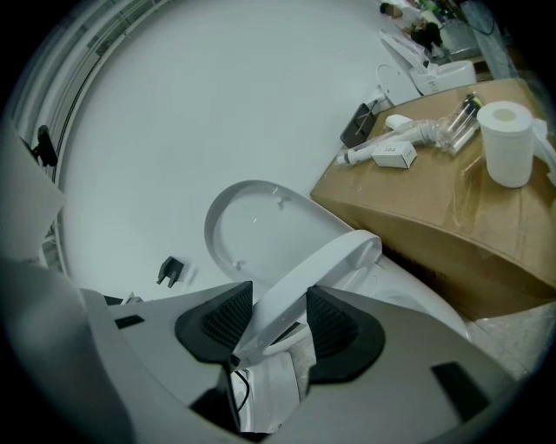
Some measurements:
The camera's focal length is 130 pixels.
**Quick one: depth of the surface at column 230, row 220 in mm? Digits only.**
416

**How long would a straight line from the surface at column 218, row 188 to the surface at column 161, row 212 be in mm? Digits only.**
345

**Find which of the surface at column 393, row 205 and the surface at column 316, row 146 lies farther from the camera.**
surface at column 316, row 146

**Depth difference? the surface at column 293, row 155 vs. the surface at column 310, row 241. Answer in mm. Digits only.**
165

